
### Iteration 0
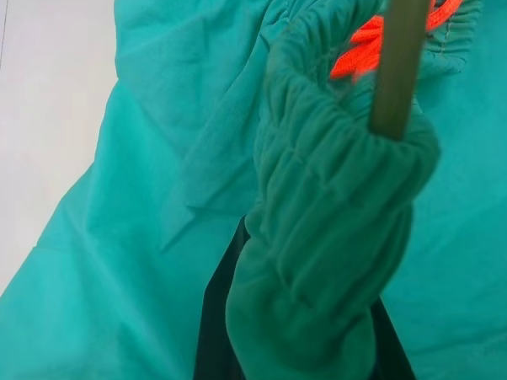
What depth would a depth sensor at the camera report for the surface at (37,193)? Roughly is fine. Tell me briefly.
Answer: The camera is 8 in from the surface at (37,193).

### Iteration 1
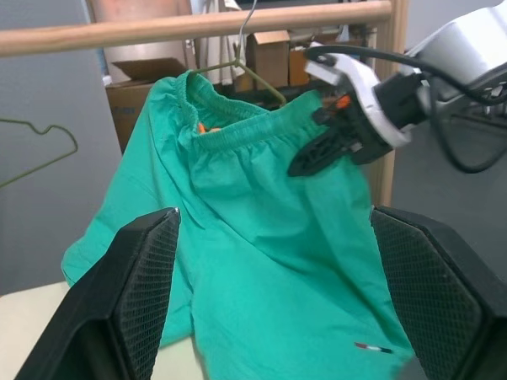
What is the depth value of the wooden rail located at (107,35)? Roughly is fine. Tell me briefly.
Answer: About 15 in from the camera.
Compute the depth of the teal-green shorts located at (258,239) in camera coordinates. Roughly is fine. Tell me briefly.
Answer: It's about 15 in away.
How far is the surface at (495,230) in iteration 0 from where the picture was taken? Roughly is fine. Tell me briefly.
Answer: That's 5 in.
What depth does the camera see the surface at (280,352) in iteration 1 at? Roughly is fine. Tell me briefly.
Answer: It's about 12 in away.
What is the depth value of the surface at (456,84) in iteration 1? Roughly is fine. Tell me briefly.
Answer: 9 in, roughly.
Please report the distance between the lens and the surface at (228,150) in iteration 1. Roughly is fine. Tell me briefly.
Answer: Around 14 in.
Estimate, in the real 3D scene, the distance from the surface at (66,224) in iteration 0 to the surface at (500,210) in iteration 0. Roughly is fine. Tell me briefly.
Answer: About 7 in, straight-line.
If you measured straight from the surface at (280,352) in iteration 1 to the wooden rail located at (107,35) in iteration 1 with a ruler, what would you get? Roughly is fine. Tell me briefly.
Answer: Looks like 15 in.
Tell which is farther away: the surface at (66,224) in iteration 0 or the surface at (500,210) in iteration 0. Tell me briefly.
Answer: Farther: the surface at (66,224) in iteration 0
